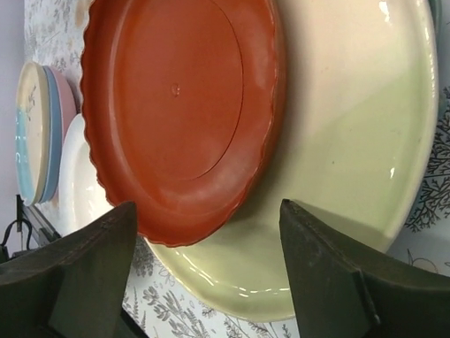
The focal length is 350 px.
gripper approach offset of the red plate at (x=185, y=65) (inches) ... 3.4
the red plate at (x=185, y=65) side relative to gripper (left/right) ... left
